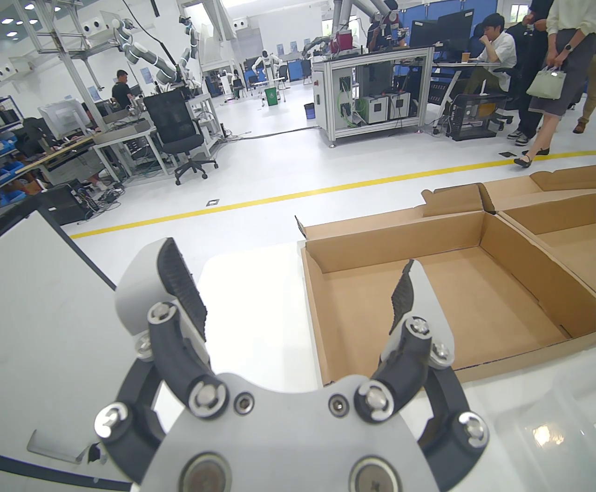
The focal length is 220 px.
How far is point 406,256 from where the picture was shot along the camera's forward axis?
0.390 m

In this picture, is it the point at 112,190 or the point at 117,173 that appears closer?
the point at 112,190

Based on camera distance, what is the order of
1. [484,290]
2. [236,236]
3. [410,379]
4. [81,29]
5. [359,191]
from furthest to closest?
[81,29] > [359,191] > [236,236] > [484,290] > [410,379]

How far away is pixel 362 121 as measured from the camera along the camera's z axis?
2.857 meters

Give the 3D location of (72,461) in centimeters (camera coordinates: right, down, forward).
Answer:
(-42.7, 41.3, 37.1)

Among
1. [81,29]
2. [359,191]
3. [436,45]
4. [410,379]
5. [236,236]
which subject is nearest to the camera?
[410,379]

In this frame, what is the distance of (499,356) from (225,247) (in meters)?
1.665

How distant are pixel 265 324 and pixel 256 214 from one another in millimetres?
1724

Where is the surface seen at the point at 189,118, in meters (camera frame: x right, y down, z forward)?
(-1.310, -1.708, 2.803)

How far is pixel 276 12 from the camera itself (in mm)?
4846

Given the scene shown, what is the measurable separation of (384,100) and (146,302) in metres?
3.346

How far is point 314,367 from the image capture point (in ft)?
0.967

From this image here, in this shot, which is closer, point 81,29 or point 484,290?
point 484,290

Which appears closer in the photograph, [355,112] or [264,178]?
[264,178]

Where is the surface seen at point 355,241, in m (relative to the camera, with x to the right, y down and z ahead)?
(0.111, -0.015, 0.381)

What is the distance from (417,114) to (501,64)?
0.958m

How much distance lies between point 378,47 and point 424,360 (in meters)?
3.889

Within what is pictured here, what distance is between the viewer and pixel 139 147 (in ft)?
11.817

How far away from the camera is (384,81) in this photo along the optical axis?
291.3 cm

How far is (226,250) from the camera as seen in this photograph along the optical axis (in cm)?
169.6

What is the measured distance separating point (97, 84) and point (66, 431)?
4844 millimetres

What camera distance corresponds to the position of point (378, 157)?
2.439 meters

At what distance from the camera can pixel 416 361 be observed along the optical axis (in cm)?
7.1
